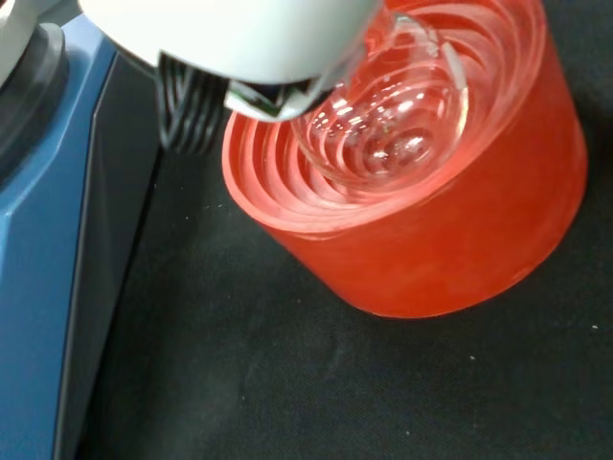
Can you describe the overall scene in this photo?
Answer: A clear, rounded glass vessel rests in a red holder on a black surface. Part of a white device with black cables hangs into view from above. A blue and black piece of equipment stands along the left side.
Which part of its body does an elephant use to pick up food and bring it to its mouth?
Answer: An elephant uses its trunk to pick up food.
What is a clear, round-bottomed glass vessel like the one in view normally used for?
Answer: Holding or mixing liquids
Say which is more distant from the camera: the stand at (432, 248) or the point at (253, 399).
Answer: The point at (253, 399).
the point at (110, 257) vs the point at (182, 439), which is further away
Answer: The point at (110, 257).
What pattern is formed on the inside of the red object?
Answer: Concentric stepped rings
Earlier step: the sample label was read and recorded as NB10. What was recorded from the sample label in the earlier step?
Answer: NB10
